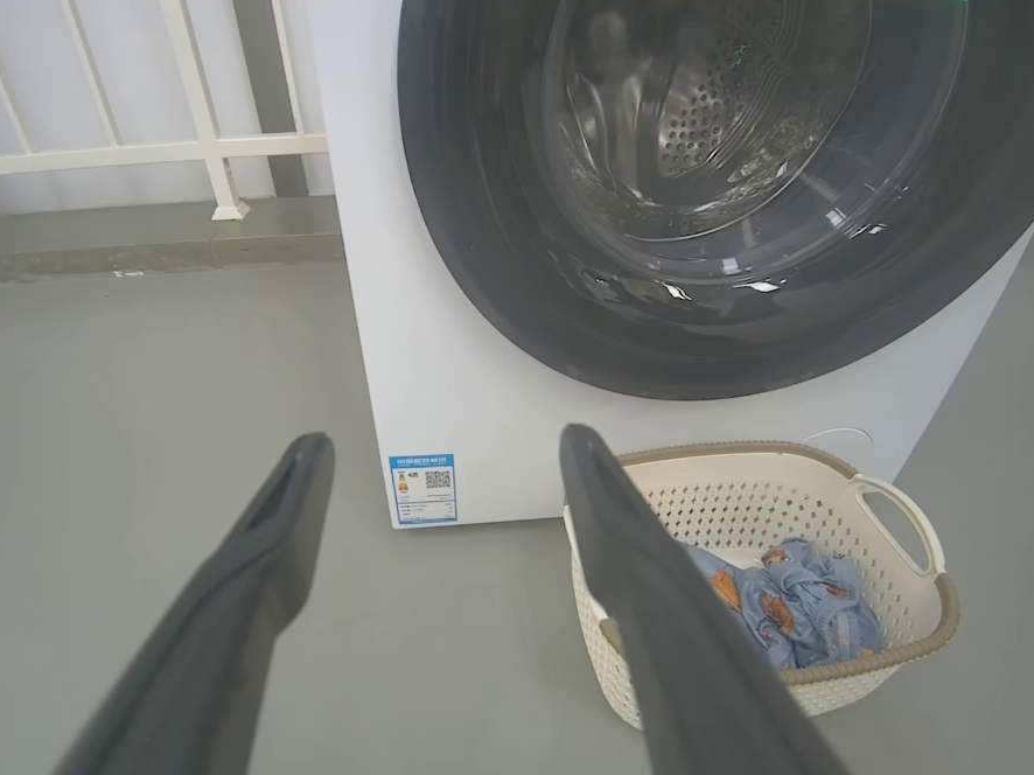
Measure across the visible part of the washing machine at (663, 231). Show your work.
Physical size ≈ 50.1 cm
Opposite edges: (342, 231), (1031, 231)
Size in pixels = 1031 - 342 = 689 px
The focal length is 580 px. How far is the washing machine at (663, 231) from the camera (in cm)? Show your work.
Distance = focal length * physical size / size in pixels = 580 * 50.1 / 689 = 42.2 cm
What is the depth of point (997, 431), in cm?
74.4
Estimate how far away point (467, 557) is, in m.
0.612
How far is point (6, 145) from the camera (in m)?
1.088
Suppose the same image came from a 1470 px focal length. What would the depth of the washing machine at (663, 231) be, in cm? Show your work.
Distance = focal length * physical size / size in pixels = 1470 * 50.1 / 689 = 106.9 cm
